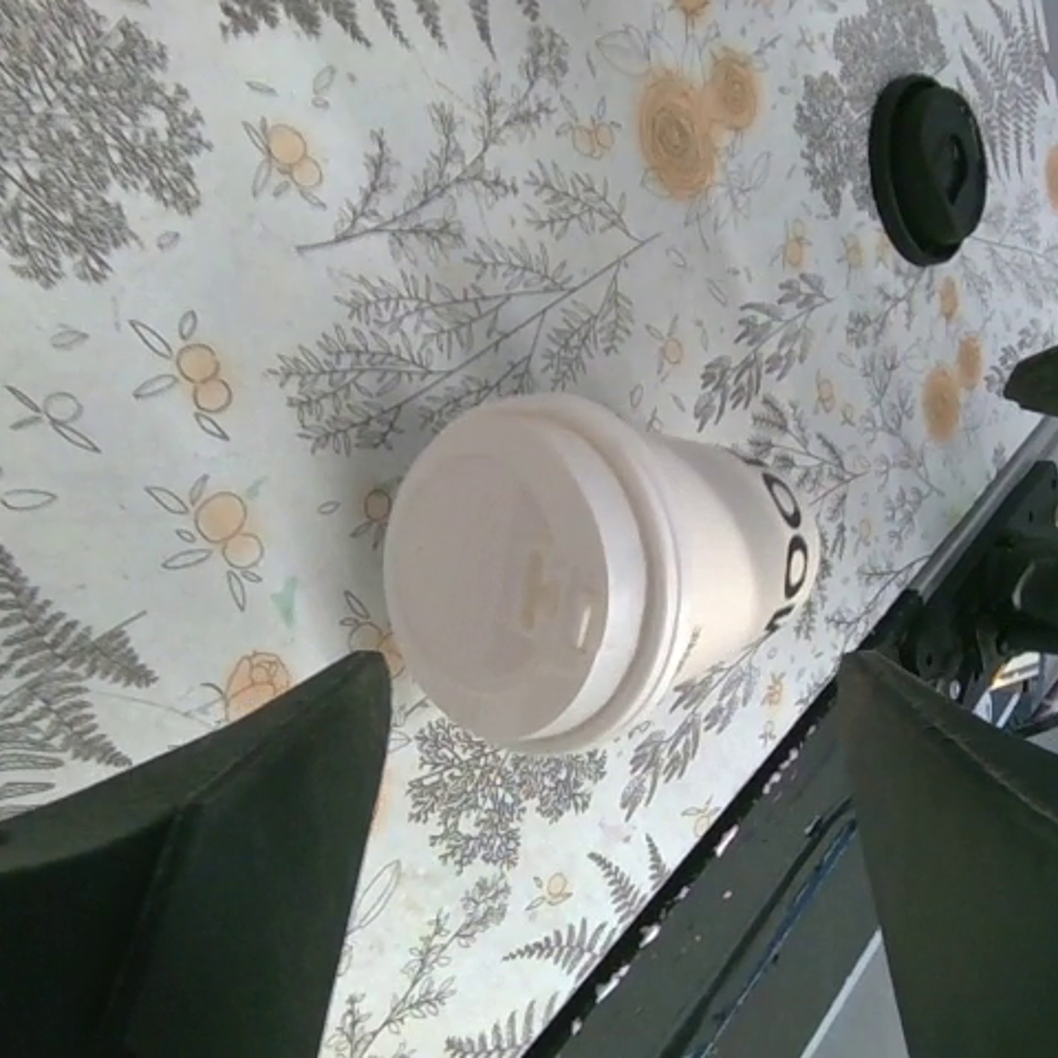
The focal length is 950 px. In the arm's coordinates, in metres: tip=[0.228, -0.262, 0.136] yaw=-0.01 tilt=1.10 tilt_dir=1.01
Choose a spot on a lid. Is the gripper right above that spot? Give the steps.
Lid: pixel (512, 534)
Going straight down, the gripper lands at: (259, 609)
Offset right in the image: about 0.025 m
Offset up in the image: about 0.019 m
Image right, in the arm's axes = (cos(yaw), sin(yaw)) = (cos(-0.01), sin(-0.01)) = (1.000, -0.010)
Image up, in the arm's axes = (-sin(yaw), cos(yaw)) = (0.010, 1.000)
Move = offset right * image right + offset up * image up = 0.025 * (1.000, -0.010) + 0.019 * (0.010, 1.000) = (0.025, 0.019) m
Goal = tip + move = (0.228, -0.262) + (0.025, 0.019) = (0.253, -0.243) m
Length of the move = sqrt(0.025^2 + 0.019^2) = 0.031 m
Lined up (within 0.02 m)? 0.031 >= 0.02, so no
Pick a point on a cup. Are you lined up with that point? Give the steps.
Cup: pixel (602, 549)
Going straight down, the gripper lands at: (259, 609)
Offset right in the image: about 0.031 m
Offset up in the image: about 0.016 m
Image right, in the arm's axes = (cos(yaw), sin(yaw)) = (cos(-0.01), sin(-0.01)) = (1.000, -0.010)
Image up, in the arm's axes = (-sin(yaw), cos(yaw)) = (0.010, 1.000)
Move = offset right * image right + offset up * image up = 0.031 * (1.000, -0.010) + 0.016 * (0.010, 1.000) = (0.031, 0.016) m
Goal = tip + move = (0.228, -0.262) + (0.031, 0.016) = (0.259, -0.246) m
Length of the move = sqrt(0.031^2 + 0.016^2) = 0.035 m
Lined up (within 0.02 m)? 0.035 >= 0.02, so no
